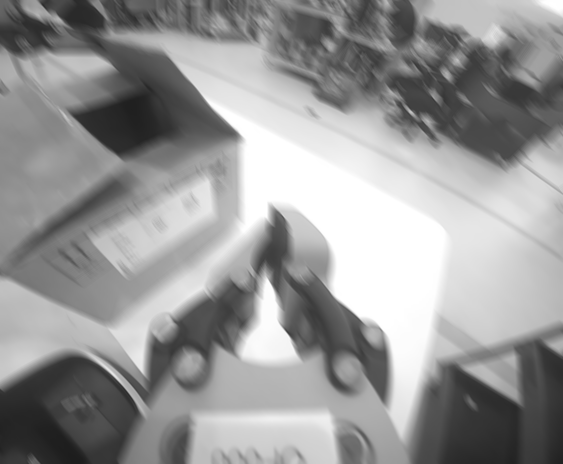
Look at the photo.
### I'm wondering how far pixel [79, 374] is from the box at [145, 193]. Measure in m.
The distance is about 0.610 m.

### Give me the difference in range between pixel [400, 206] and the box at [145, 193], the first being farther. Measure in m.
Estimated 0.312 m.

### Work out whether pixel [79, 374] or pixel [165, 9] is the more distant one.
It's pixel [165, 9].

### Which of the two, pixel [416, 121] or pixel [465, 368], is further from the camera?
Looks like pixel [416, 121].

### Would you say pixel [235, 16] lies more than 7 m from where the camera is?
No.

